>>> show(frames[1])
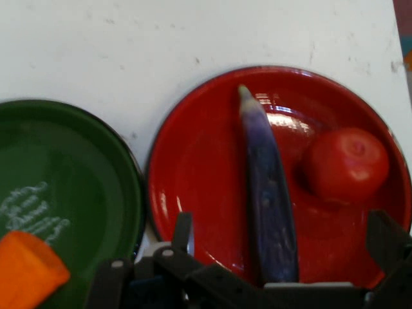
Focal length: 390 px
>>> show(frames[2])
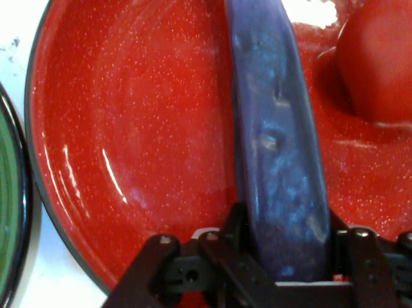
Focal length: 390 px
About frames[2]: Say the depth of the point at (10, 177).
17.7 centimeters.
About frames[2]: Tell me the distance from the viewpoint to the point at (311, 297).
Roughly 10.4 centimeters from the viewpoint.
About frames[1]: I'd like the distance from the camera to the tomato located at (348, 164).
Looks like 34.2 centimeters.
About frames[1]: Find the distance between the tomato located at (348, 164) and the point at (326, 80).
Straight line: 9.9 centimeters.
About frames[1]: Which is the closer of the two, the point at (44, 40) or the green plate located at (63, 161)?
Pretty sure it's the green plate located at (63, 161).
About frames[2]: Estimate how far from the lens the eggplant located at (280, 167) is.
The camera is 16.3 centimeters from the eggplant located at (280, 167).
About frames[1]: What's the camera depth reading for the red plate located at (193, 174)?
Roughly 38.5 centimeters from the viewpoint.
